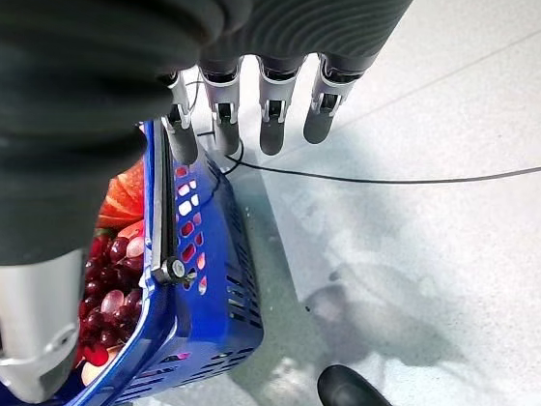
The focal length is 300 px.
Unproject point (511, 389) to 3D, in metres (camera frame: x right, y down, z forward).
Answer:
(0.329, 0.255, 0.426)

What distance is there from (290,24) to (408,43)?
805mm

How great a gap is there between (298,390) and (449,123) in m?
0.567

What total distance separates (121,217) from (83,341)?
179 millimetres

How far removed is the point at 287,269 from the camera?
1.953 ft

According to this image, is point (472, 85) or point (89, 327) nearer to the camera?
point (89, 327)

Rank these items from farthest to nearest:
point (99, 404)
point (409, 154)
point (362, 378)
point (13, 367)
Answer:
1. point (409, 154)
2. point (362, 378)
3. point (99, 404)
4. point (13, 367)

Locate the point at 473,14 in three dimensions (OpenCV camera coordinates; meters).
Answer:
(0.446, -0.413, 0.731)

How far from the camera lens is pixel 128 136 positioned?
0.213 feet

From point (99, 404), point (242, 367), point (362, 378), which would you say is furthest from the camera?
point (242, 367)

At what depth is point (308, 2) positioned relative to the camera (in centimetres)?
7.5

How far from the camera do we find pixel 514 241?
0.506 m

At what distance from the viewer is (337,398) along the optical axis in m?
0.425

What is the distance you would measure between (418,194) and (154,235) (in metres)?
0.514

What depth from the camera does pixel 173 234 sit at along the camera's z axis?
22.5 centimetres

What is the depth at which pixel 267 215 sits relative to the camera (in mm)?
667

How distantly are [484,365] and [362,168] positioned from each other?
0.375 meters

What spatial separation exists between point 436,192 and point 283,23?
1.898ft

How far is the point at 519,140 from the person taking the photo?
0.578 m

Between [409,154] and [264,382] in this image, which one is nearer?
[264,382]

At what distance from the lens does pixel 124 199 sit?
0.426 m

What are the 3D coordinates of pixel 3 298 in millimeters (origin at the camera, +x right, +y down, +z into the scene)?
(-56, 20, 59)

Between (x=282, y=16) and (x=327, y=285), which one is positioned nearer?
(x=282, y=16)
